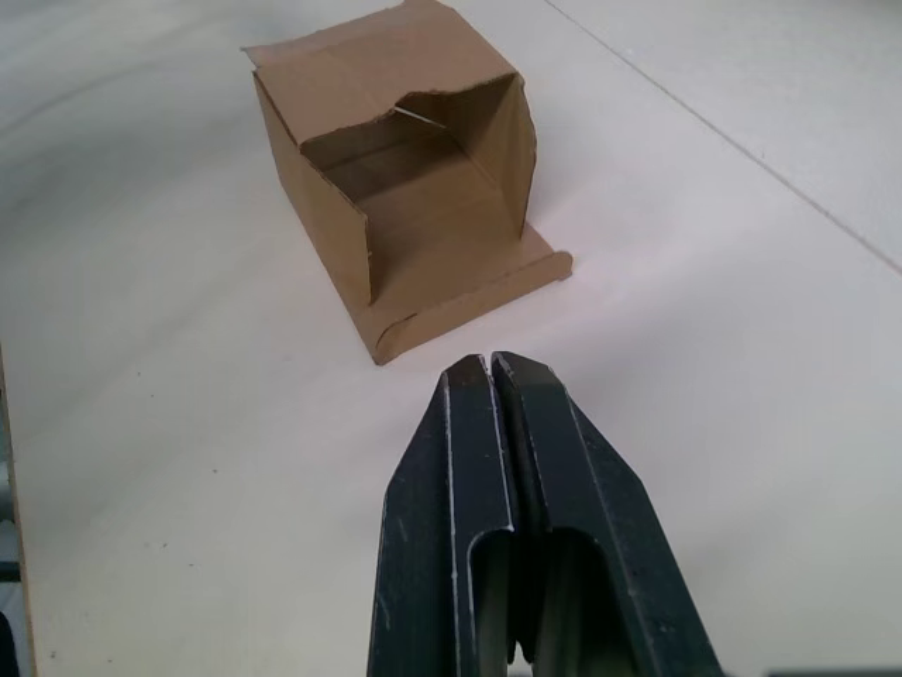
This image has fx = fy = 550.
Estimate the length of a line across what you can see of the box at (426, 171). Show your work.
Real size ~ 12.0 cm
Opposite edges: (296, 211), (536, 139)
Size in the image = sqrt((536 - 296)**2 + (211 - 139)**2) = 251 px
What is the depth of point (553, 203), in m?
0.287
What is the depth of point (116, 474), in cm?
21.7
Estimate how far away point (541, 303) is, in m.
0.252
